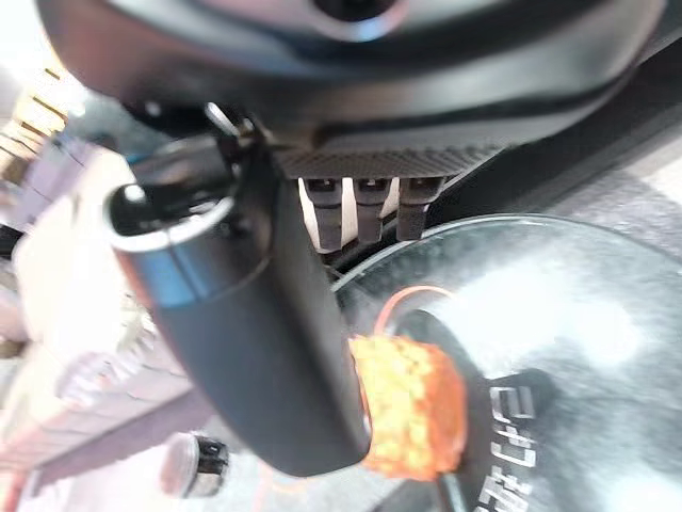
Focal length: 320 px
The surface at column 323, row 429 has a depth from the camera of 8.0 cm.
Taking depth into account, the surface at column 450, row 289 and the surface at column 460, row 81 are 27.7 cm apart.
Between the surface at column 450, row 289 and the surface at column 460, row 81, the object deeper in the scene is the surface at column 450, row 289.
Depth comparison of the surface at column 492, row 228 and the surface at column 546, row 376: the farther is the surface at column 492, row 228.
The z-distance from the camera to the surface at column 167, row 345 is 6.3 cm.
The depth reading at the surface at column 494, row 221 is 30.2 cm.
